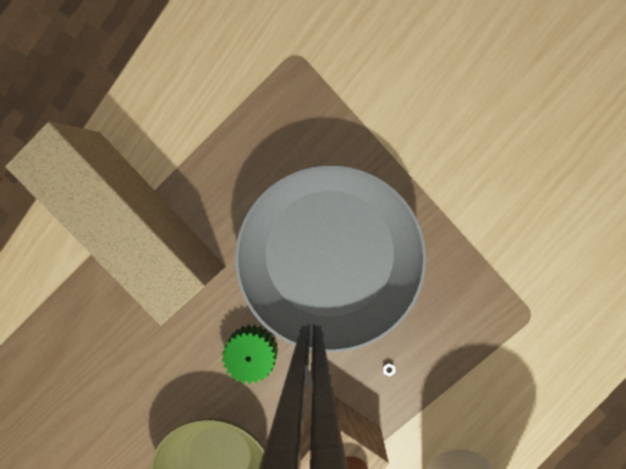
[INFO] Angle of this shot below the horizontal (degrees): 82
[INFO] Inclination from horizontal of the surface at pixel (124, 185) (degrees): 90
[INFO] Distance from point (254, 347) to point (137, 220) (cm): 14.2
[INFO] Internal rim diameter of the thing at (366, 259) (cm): 14.4
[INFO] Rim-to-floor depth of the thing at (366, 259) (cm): 3.0
